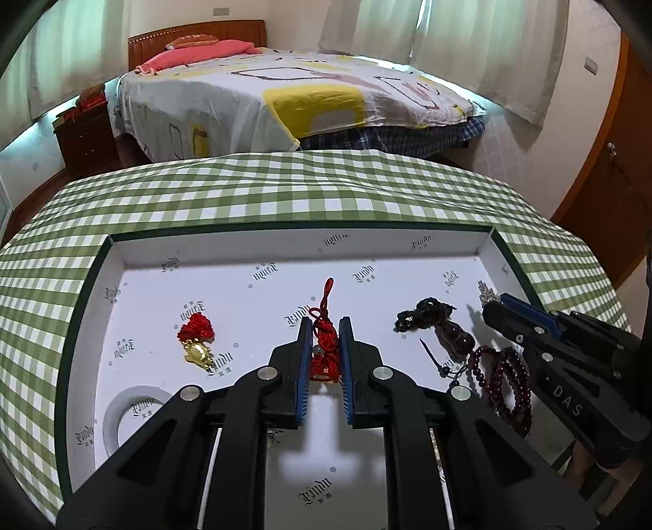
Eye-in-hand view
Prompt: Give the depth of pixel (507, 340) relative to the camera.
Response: 0.153m

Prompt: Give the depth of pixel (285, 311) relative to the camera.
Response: 0.153m

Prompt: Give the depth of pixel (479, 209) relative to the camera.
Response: 0.290m

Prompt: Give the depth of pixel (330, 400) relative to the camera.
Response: 0.121m

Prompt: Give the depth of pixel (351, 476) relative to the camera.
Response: 0.093m

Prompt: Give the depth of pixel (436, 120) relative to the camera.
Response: 0.686m

